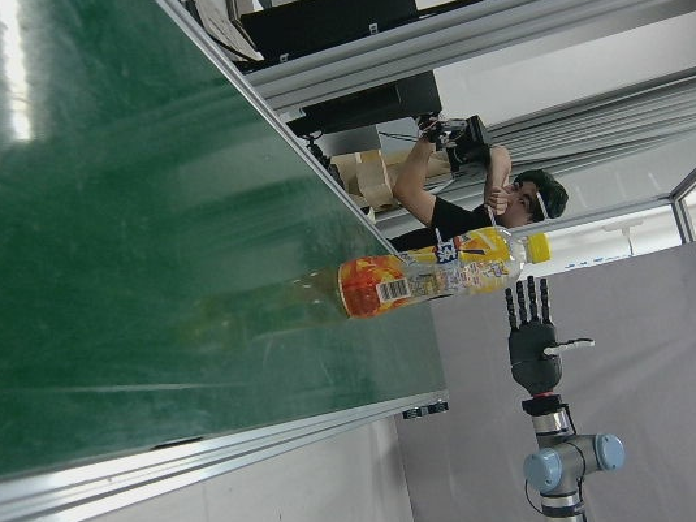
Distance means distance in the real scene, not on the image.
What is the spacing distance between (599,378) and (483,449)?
372 millimetres

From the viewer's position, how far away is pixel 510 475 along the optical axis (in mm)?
1646

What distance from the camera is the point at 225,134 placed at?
0.41 meters

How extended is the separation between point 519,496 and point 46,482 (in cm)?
165.2

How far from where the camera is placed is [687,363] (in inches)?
61.91

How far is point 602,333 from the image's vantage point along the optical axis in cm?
164.0

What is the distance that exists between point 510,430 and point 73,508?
5.285 ft

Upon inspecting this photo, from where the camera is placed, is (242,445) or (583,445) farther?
(583,445)

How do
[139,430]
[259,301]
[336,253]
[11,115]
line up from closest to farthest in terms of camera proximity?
[11,115] → [139,430] → [259,301] → [336,253]

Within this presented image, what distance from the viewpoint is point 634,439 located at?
5.183 ft

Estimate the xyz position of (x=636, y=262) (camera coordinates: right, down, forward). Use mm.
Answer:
(793, 4, 1648)

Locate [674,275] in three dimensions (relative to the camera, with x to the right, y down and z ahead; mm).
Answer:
(879, 39, 1614)

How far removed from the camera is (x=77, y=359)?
0.21m

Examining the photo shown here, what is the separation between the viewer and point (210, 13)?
1.22m

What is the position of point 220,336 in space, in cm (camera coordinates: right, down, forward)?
(-7.0, 4.1, 32.9)

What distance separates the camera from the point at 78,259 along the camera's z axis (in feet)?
0.74

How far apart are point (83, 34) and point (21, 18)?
0.04 metres

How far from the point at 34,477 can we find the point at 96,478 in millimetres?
30

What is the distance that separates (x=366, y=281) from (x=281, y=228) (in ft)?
0.57

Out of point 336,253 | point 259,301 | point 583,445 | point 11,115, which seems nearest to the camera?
point 11,115

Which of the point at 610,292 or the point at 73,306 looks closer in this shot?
the point at 73,306

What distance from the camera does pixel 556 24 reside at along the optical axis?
61.7 cm

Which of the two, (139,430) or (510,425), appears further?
(510,425)
